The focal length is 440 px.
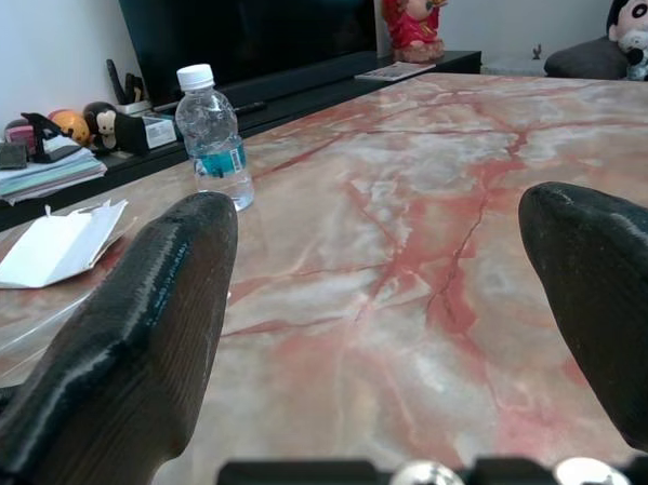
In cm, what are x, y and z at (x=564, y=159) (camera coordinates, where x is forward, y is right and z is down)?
(44.6, 24.5, -8.5)

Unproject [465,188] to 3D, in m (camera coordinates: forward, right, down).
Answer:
(0.416, 0.134, -0.051)

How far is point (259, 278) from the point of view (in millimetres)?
334

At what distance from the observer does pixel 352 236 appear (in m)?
0.368

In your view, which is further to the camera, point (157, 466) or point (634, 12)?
point (634, 12)

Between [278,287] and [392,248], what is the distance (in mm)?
93

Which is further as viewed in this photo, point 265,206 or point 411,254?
point 265,206

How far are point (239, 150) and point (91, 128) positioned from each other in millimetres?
1142

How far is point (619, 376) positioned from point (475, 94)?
2.350ft

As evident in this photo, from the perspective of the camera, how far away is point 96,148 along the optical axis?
4.200 feet

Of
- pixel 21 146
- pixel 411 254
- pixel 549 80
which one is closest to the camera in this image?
pixel 411 254

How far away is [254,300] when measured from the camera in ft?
1.019

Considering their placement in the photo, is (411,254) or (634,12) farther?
(634,12)

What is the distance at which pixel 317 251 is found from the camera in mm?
356

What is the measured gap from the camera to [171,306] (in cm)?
6.3

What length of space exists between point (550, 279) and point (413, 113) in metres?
0.605

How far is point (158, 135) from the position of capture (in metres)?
1.200

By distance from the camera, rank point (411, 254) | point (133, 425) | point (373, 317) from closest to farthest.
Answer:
point (133, 425) → point (373, 317) → point (411, 254)

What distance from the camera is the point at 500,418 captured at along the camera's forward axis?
208 millimetres

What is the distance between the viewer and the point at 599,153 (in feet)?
1.461

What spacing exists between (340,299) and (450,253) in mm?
94

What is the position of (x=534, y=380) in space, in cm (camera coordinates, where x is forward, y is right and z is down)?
(22.3, 10.7, 7.0)

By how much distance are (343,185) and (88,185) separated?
2.823 feet
